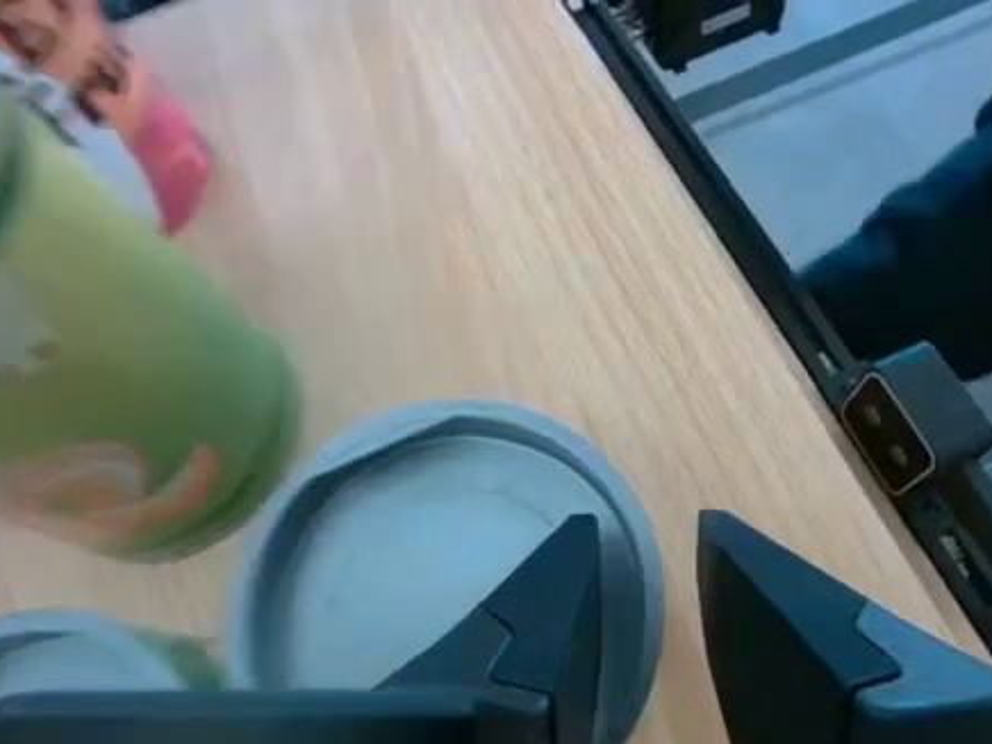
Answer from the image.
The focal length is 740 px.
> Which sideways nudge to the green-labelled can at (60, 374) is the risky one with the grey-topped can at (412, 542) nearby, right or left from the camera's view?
Right
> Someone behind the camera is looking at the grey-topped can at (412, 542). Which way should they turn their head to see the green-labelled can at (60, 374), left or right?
Left
